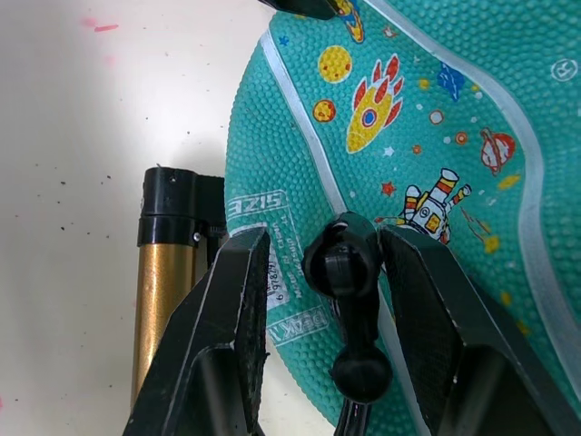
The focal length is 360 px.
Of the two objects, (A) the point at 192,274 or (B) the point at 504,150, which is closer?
(B) the point at 504,150

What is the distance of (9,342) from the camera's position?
0.613 ft

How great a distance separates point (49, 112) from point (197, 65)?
0.299ft

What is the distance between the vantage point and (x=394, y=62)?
122mm

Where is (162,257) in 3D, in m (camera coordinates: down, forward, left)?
(0.021, 0.170, 0.062)

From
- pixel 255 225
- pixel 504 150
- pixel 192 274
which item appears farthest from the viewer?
pixel 192 274

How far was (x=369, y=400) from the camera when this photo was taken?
0.282 ft

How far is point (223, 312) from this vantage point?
0.065 metres

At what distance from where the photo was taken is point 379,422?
0.320ft

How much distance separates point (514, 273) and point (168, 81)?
0.675ft

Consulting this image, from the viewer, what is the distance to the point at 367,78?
12.7cm

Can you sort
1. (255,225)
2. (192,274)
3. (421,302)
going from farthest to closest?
(192,274) → (255,225) → (421,302)

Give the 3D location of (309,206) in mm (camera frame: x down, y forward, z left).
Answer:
(-3, 130, -7)

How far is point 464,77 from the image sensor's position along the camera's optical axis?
0.355ft

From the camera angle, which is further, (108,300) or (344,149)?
(108,300)

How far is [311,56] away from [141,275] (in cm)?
12.8

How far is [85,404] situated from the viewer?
18.5cm

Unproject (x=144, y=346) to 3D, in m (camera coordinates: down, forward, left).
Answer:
(0.062, 0.166, 0.068)

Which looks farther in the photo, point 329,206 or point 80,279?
point 80,279

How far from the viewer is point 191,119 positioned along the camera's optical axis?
0.690 feet

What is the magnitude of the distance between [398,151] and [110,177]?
6.38 inches

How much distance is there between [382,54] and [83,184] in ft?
0.572

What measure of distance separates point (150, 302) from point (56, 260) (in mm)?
70
